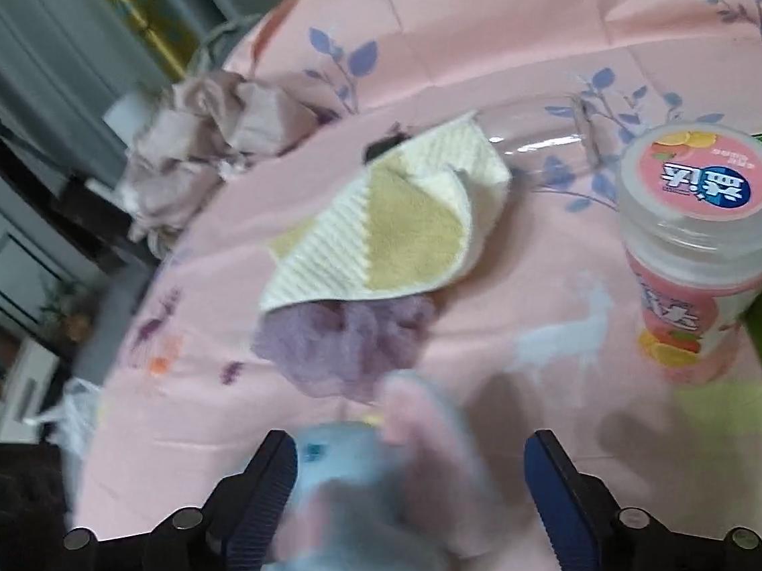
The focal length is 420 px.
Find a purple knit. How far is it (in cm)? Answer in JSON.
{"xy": [349, 340], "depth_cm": 20.9}
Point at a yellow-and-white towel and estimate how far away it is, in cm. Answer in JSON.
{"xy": [390, 226], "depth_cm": 22.9}
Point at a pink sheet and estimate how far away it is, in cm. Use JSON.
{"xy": [551, 38], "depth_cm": 39.3}
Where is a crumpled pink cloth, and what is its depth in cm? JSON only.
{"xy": [202, 139], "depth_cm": 50.5}
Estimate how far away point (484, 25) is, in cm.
40.1
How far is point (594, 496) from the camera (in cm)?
8.0
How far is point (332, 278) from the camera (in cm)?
22.9
